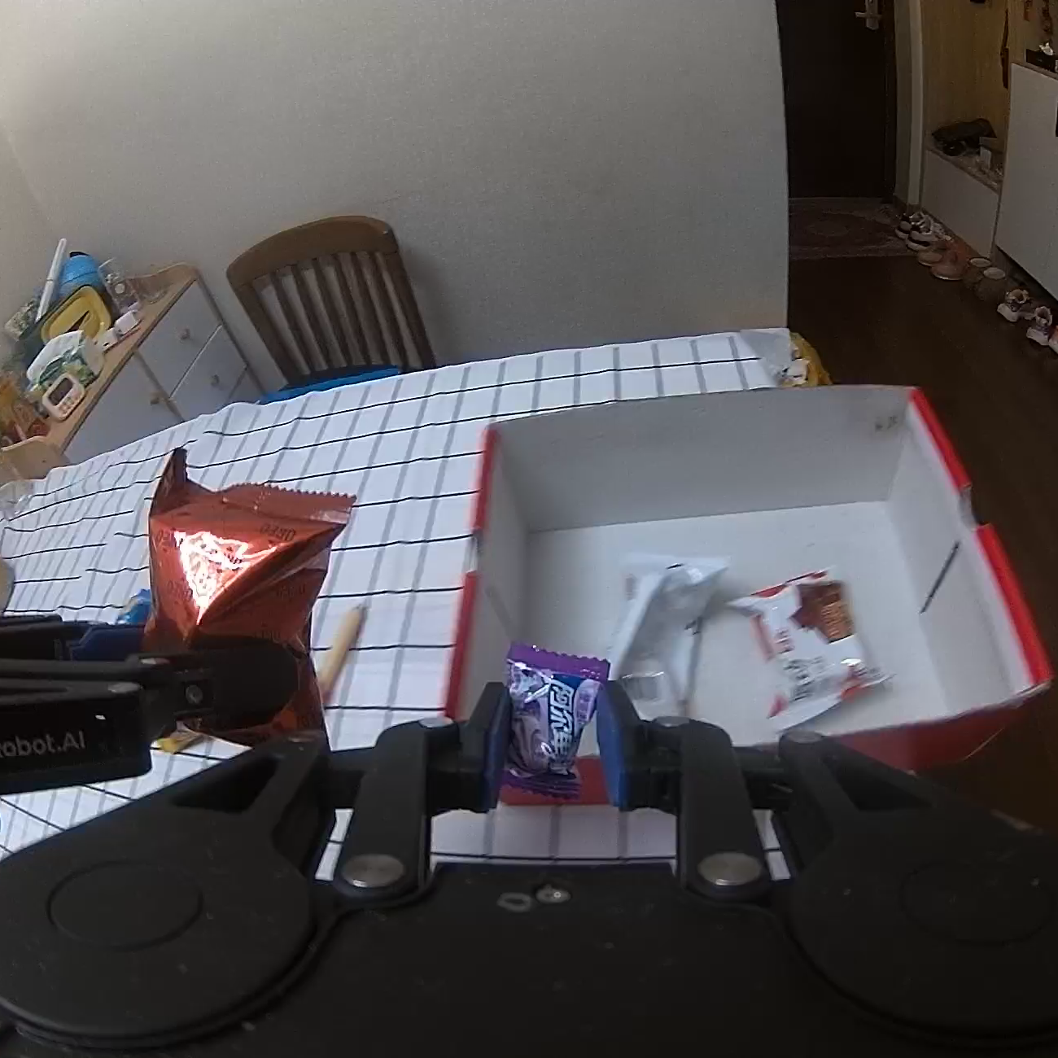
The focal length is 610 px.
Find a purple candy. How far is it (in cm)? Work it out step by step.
Pixel: (551, 688)
Edge pixels: (532, 791), (560, 653)
Span in pixels = sqrt((560 - 532)^2 + (791 - 653)^2) = 141 px
Actual span: about 3.2 cm
Depth = focal length * actual span / span in pixels = 610 * 3.2 / 141 = 13.8 cm
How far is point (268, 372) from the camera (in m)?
1.32
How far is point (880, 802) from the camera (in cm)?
7.2
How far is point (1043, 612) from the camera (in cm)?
101.9
